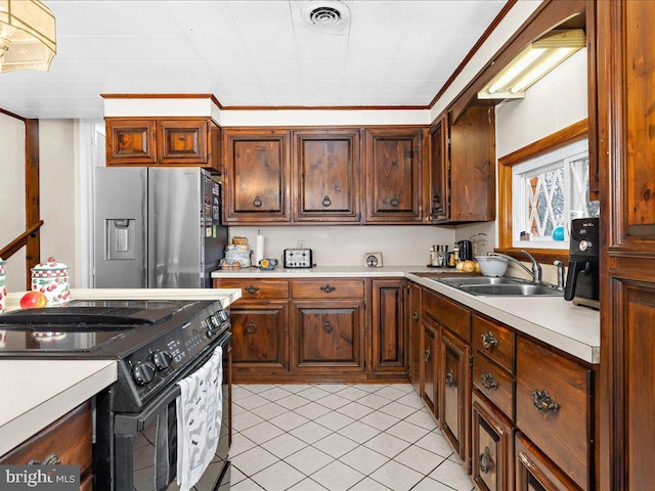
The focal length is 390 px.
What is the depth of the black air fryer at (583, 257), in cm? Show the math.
Edge pixels: (581, 217), (581, 304)
Real span ≈ 31.4 cm
Span in pixels = 304 - 217 = 87 px
Distance = focal length * real span / span in pixels = 390 * 31.4 / 87 = 140.8 cm
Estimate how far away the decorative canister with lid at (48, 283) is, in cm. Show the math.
Edge pixels: (51, 257), (51, 304)
Real span ≈ 17.9 cm
Span in pixels = 304 - 257 = 47 px
Distance = focal length * real span / span in pixels = 390 * 17.9 / 47 = 148.5 cm
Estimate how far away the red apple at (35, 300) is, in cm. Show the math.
Edge pixels: (19, 301), (47, 299)
Real span ≈ 9.8 cm
Span in pixels = sqrt((47 - 19)^2 + (301 - 299)^2) = 28 px
Distance = focal length * real span / span in pixels = 390 * 9.8 / 28 = 136.5 cm
